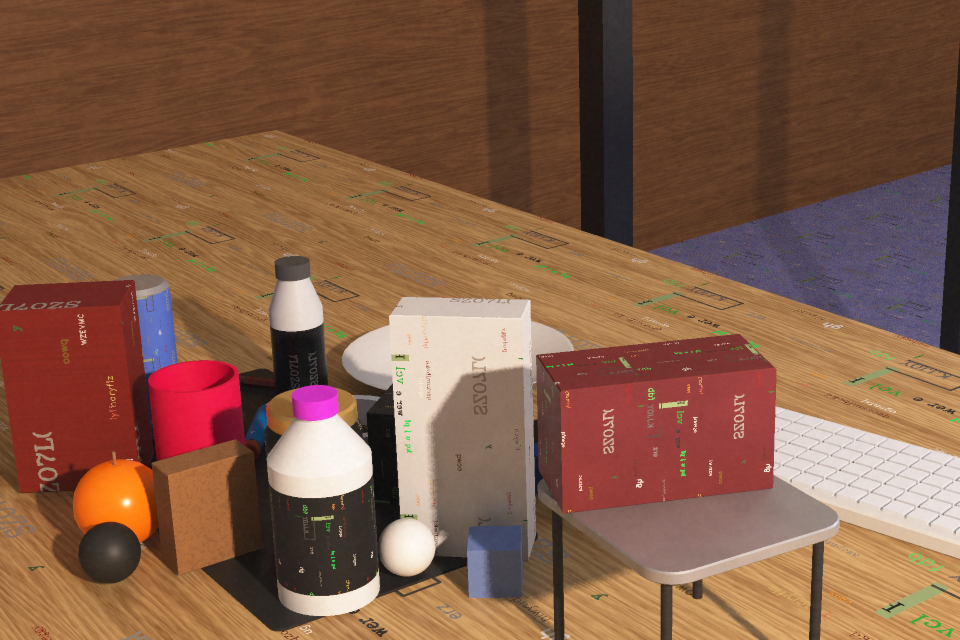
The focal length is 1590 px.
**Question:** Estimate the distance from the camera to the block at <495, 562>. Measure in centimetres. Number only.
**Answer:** 106.4

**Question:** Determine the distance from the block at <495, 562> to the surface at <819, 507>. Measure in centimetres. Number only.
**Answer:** 23.4

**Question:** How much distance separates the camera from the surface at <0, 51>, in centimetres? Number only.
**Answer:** 335.8

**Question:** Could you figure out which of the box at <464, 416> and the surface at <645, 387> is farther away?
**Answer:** box at <464, 416>

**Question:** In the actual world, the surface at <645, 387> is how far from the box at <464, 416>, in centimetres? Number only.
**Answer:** 19.5

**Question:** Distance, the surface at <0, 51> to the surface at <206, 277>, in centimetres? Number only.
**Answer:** 181.5

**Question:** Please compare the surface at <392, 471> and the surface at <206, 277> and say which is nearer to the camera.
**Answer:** surface at <392, 471>

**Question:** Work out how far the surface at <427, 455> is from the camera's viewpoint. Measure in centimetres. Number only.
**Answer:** 110.0

